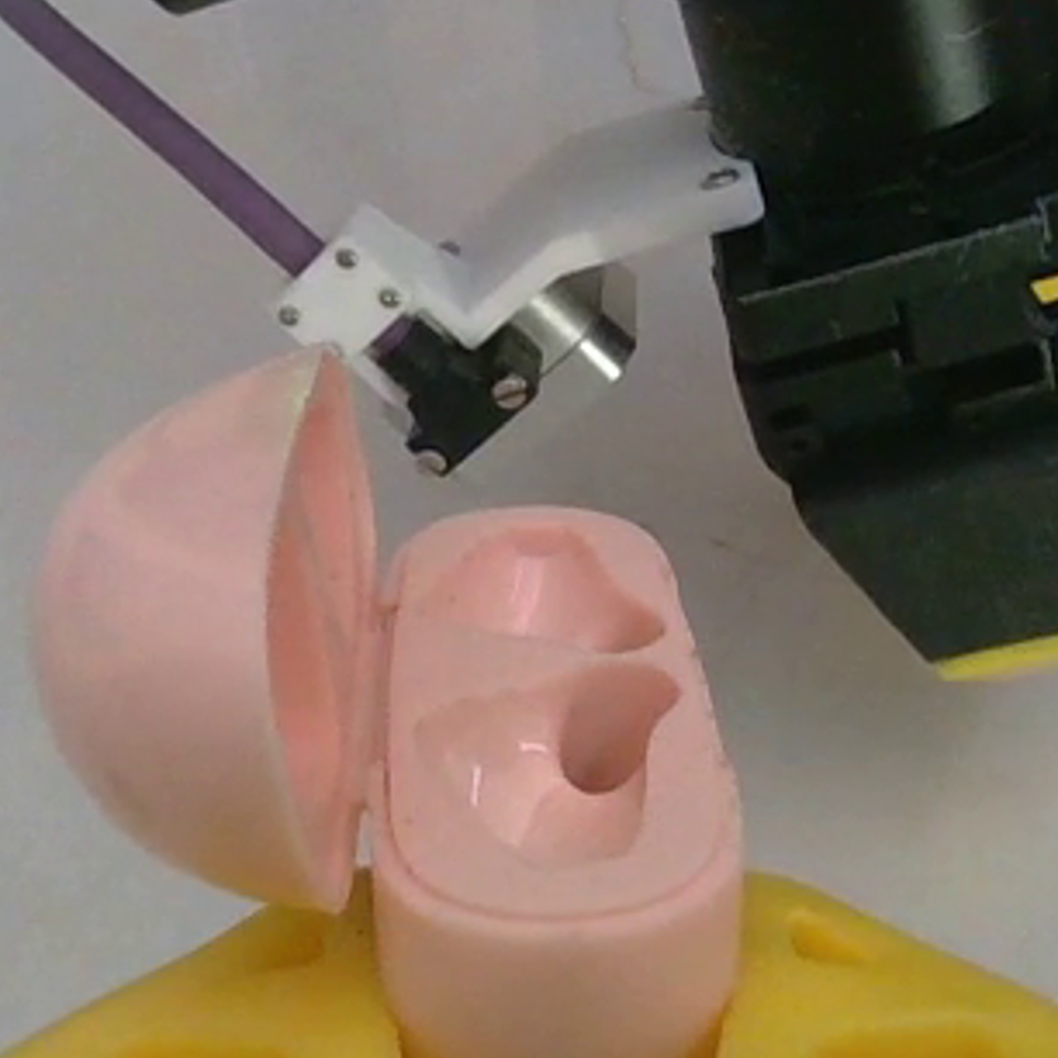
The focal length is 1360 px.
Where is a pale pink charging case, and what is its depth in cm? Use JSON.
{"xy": [499, 700], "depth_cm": 8.0}
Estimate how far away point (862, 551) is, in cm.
20.0
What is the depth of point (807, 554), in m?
0.291
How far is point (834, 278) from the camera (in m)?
0.178
